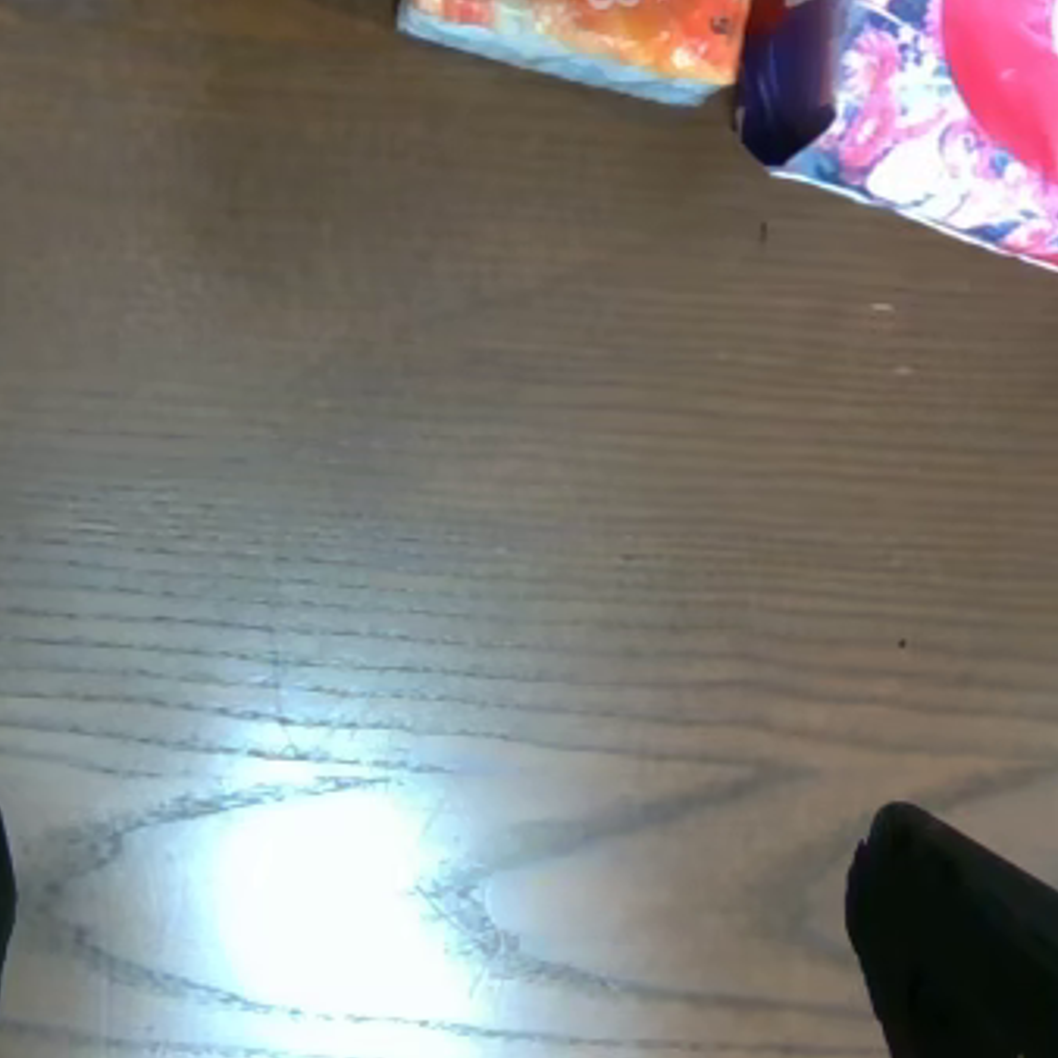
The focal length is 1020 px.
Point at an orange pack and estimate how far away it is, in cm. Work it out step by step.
Location: (611, 10)
Endpoints: (402, 18), (743, 18)
Apparent size = 743 - 402 = 341 px
True size ~ 7.2 cm
Distance from the camera = focal length * true size / apparent size = 1020 * 7.2 / 341 = 21.5 cm
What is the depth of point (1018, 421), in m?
0.273
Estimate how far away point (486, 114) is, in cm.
24.0
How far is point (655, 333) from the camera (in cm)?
25.6
